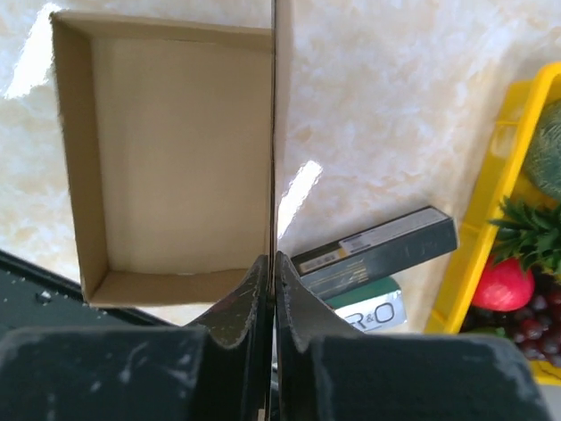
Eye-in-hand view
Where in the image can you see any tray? (176, 156)
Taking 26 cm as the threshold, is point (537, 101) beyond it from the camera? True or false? True
